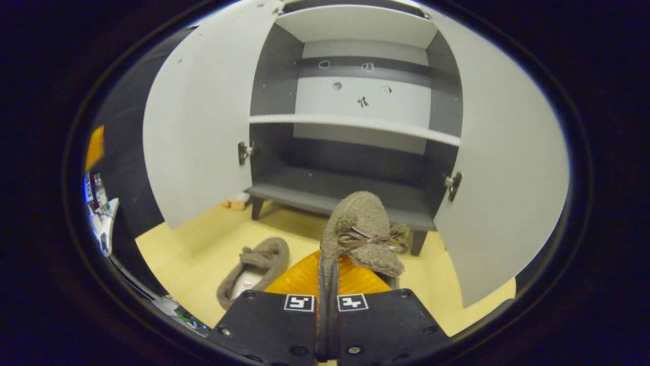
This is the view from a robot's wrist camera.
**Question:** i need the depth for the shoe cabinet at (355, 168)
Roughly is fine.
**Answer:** 0.56 meters

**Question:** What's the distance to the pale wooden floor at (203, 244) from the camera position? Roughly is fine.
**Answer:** 0.30 meters

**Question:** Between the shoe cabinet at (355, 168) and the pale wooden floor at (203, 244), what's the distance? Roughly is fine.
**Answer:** 0.55 meters

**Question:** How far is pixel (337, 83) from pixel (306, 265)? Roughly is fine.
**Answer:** 0.61 meters

